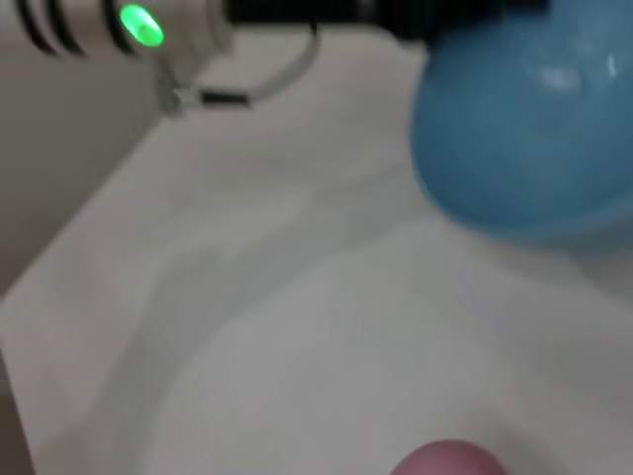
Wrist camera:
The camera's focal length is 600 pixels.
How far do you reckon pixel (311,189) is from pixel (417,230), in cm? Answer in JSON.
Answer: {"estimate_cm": 12}
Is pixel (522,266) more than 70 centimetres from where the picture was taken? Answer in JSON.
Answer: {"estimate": false}
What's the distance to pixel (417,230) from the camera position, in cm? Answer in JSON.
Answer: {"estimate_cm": 40}
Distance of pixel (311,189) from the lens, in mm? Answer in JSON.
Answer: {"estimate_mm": 489}
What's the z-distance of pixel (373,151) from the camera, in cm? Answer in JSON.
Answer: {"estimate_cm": 47}
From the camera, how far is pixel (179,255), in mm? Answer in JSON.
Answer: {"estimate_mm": 555}
